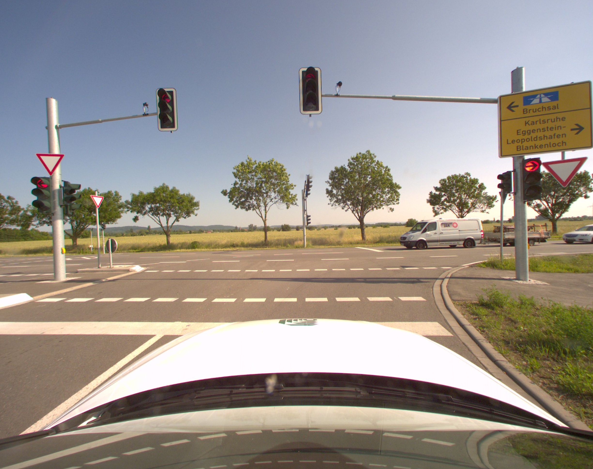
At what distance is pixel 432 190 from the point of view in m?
34.6

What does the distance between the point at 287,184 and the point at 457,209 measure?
26.0 metres

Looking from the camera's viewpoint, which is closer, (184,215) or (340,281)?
(340,281)

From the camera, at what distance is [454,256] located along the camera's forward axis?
12524 millimetres

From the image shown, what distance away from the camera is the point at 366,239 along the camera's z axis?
34.5 meters

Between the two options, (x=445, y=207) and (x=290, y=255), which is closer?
(x=290, y=255)

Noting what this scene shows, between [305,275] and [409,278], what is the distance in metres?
3.27

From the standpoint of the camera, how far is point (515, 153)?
667 centimetres

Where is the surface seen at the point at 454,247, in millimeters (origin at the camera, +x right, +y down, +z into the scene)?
(12279, 993, 18438)

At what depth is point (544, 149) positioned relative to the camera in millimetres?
6462

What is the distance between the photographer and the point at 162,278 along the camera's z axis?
26.0 feet

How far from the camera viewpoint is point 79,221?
34.5 m

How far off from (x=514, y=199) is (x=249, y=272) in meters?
44.7

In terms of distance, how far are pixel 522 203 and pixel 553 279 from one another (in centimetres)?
4237

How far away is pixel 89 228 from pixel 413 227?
111 ft

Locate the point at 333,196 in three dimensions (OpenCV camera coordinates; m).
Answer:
(5.17, -5.34, 33.22)

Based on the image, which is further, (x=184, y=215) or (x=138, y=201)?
(x=184, y=215)

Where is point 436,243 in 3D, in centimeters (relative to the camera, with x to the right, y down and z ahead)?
(1049, 68, 1778)

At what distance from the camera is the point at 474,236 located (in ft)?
58.4

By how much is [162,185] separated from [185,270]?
28261 mm

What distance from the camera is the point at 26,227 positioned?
34035mm

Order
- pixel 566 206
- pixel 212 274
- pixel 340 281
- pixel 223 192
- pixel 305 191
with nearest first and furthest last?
pixel 340 281
pixel 212 274
pixel 305 191
pixel 223 192
pixel 566 206

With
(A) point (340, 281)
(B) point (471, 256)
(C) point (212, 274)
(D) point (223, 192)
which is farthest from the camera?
(D) point (223, 192)
